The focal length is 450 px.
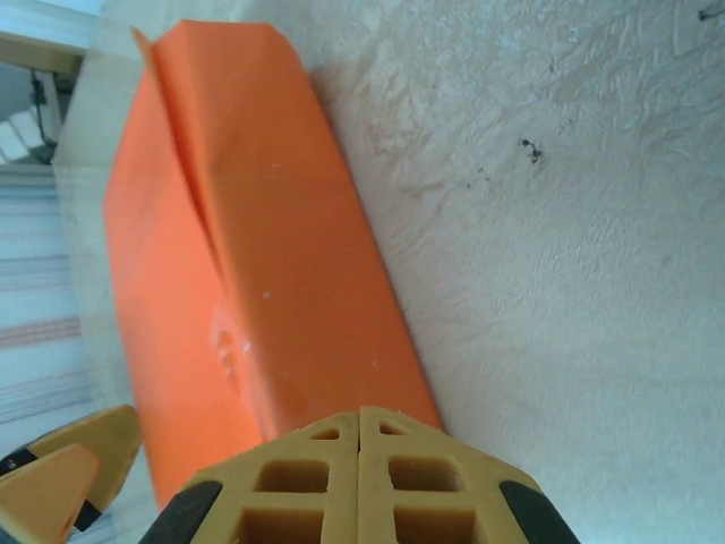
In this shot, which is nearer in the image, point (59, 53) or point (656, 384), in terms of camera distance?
point (656, 384)

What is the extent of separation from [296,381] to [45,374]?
0.71 meters

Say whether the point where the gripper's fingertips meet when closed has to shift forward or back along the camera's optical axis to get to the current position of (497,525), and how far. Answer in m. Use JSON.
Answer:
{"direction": "back", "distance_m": 0.039}

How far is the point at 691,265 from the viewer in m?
0.11

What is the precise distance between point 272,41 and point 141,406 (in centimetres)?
19.1

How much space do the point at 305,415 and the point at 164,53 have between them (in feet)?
0.45

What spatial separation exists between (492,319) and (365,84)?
11.0cm

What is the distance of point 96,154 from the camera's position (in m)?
0.51

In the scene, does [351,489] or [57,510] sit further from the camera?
[57,510]

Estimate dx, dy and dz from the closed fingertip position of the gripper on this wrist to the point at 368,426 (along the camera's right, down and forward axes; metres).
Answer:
(0.001, -0.005, -0.012)

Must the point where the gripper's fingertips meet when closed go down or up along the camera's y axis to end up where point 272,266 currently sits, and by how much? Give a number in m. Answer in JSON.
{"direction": "up", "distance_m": 0.035}

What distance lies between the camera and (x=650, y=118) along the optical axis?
115 millimetres

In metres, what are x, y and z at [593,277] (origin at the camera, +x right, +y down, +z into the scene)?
(0.068, 0.002, 0.129)

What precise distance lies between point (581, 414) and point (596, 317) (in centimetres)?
3.1

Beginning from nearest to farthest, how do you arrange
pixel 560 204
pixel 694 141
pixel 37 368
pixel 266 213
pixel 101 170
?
pixel 694 141
pixel 560 204
pixel 266 213
pixel 101 170
pixel 37 368

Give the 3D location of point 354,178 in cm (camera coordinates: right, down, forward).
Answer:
(-0.3, -4.1, 20.0)

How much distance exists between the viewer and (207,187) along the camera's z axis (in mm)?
148

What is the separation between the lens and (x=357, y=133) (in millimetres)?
195

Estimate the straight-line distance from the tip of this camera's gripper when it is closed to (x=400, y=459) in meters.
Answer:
0.02

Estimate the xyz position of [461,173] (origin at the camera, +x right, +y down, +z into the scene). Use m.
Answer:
(0.036, -0.034, 0.158)

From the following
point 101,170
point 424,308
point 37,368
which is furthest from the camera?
point 37,368

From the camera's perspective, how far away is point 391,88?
178 millimetres

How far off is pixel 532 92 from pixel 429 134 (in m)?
0.04

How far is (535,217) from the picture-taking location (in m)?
0.14

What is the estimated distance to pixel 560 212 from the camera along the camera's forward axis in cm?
13.4

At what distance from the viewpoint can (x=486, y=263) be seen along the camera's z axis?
15.5cm

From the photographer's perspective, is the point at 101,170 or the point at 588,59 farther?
the point at 101,170
